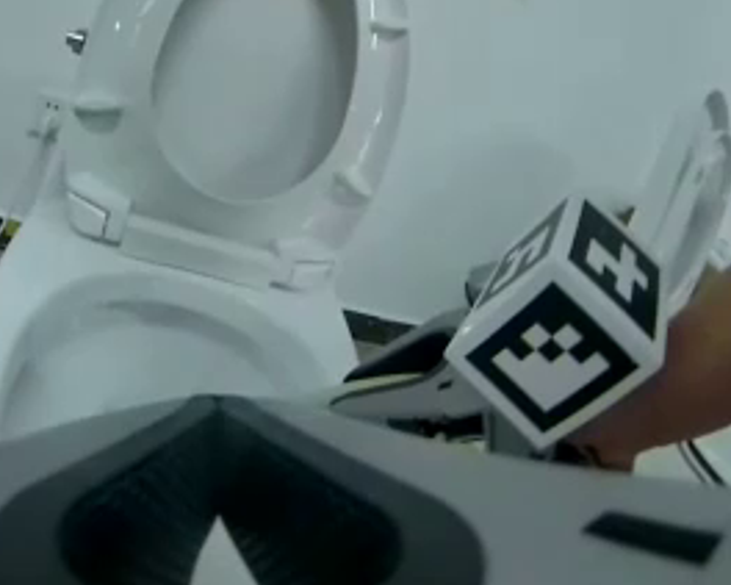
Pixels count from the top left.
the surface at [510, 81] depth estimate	0.892 m
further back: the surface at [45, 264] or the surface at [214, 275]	the surface at [214, 275]
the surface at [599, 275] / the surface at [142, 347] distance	0.470 m
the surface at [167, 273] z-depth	0.413 m
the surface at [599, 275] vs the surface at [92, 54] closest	the surface at [599, 275]
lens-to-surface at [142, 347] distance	0.467 m
